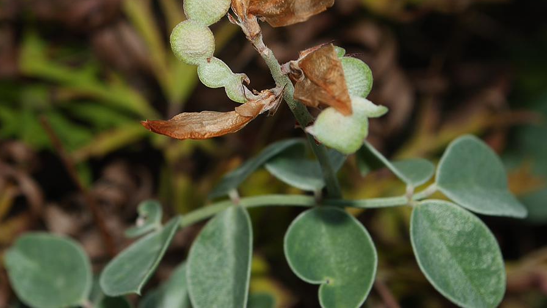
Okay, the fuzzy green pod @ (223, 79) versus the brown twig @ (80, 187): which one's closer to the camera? fuzzy green pod
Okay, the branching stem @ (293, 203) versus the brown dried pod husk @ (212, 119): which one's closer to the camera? brown dried pod husk
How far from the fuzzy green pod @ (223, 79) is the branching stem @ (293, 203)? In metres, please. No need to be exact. 0.04
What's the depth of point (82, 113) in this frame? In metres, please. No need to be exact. 0.26
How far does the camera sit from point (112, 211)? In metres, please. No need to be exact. 0.24
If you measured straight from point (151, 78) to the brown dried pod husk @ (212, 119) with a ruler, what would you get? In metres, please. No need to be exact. 0.15
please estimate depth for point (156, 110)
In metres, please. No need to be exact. 0.26
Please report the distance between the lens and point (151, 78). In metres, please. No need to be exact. 0.27
